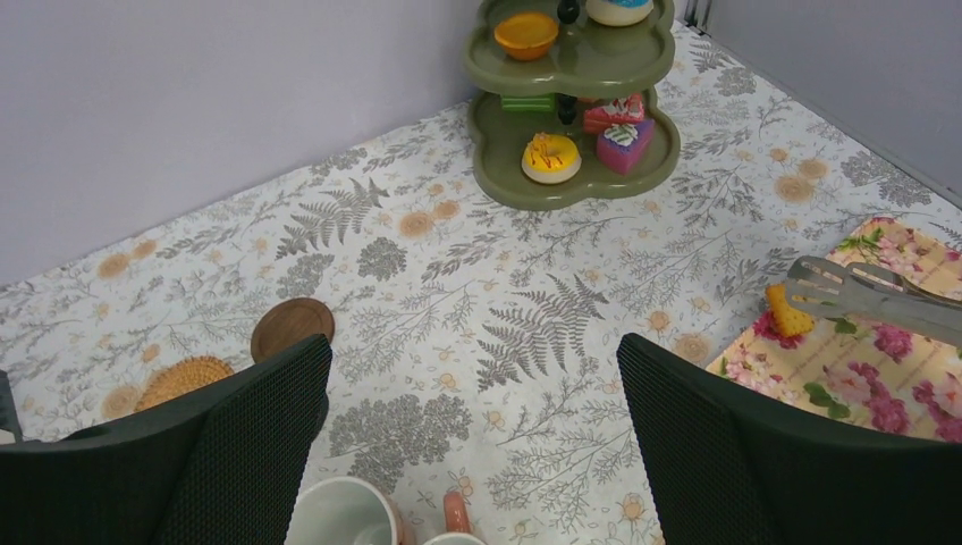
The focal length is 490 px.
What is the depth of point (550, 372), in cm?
45.5
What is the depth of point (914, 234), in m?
0.473
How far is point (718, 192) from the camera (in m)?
0.549
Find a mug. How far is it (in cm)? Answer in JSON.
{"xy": [345, 516], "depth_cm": 35.4}
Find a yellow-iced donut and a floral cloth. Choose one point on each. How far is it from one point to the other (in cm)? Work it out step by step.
Yellow-iced donut: at (553, 158), depth ≈ 56.5 cm
Floral cloth: at (486, 295), depth ≈ 51.2 cm
Gap in the image plane ≈ 17.5 cm
Depth gap = 56.5 − 51.2 = 5.3 cm
Straight-line distance = √(gap in the image plane² + depth gap²) = √(17.5² + 5.3²) = 18.3 cm
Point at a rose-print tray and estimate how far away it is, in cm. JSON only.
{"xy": [860, 371], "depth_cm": 41.5}
